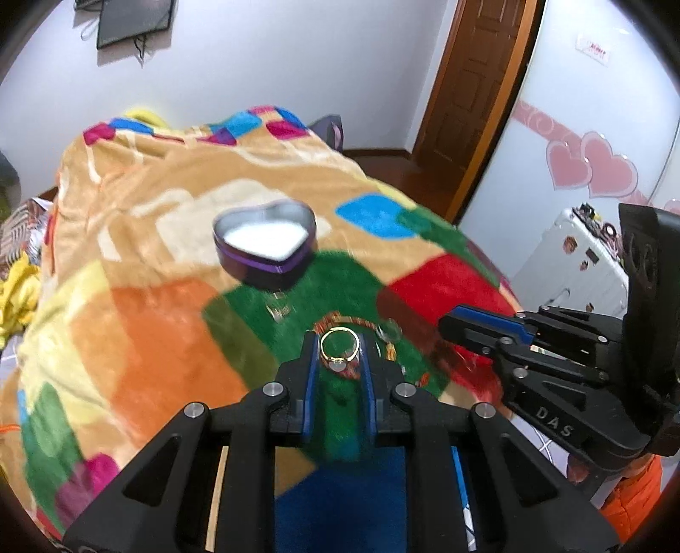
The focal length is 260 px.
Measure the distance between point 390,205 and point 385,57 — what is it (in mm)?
1711

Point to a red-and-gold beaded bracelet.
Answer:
(361, 326)

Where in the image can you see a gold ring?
[340,345]

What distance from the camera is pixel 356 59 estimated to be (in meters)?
1.259

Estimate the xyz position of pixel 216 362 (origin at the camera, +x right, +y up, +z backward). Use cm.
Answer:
(-8.1, -5.7, -14.9)

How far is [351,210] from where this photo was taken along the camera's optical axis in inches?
12.71

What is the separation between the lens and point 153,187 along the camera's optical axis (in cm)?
28.1

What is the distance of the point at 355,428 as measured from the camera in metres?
0.142

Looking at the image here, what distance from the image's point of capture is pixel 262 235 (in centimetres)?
24.0

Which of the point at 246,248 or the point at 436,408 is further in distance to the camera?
the point at 246,248

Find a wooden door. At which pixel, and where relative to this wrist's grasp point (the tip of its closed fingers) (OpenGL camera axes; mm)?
(472, 85), offset (930, 1365, -1183)

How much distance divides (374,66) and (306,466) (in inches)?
77.43

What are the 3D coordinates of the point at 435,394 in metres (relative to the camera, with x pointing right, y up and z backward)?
(0.071, -0.089, -0.171)

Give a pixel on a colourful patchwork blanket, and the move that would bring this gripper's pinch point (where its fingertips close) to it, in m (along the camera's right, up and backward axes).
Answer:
[149,332], offset (-0.128, -0.004, -0.007)

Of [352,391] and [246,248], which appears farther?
[246,248]

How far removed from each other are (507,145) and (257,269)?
1.174 meters

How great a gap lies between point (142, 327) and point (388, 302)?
0.196 meters

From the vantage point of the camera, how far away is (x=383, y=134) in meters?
1.867

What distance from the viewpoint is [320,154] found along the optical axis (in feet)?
2.110

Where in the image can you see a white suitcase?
(574, 259)

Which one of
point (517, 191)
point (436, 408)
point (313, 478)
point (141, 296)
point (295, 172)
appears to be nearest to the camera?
point (436, 408)

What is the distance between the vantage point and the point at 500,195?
0.988 meters

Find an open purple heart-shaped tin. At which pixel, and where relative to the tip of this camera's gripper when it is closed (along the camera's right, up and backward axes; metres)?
(265, 244), offset (-0.067, 0.061, -0.096)
